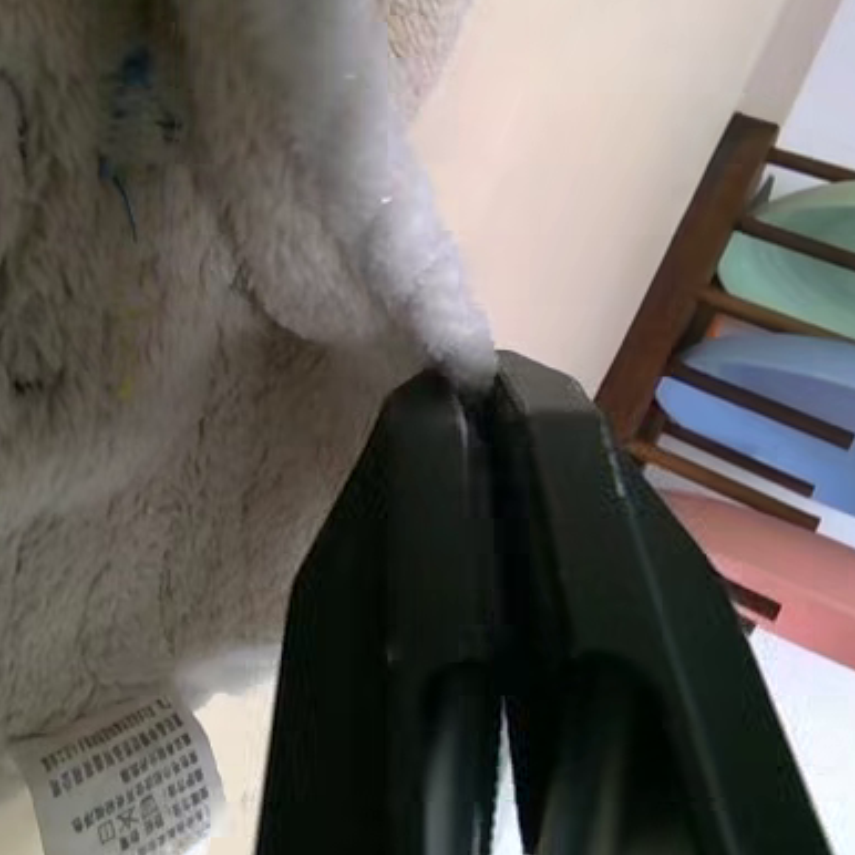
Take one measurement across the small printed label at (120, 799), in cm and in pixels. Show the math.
Real size ~ 2.1 cm
Opposite edges: (39, 825), (217, 770)
Size in the image = sqrt((217 - 39)**2 + (825 - 770)**2) = 186 px
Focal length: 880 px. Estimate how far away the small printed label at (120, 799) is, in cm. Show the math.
Depth = focal length * real size / size in the image = 880 * 2.1 / 186 = 9.9 cm
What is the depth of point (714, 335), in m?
0.414
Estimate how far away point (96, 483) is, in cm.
8.4
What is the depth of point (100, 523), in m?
0.087
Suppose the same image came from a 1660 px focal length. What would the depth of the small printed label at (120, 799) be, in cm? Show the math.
Depth = focal length * real size / size in the image = 1660 * 2.1 / 186 = 18.7 cm
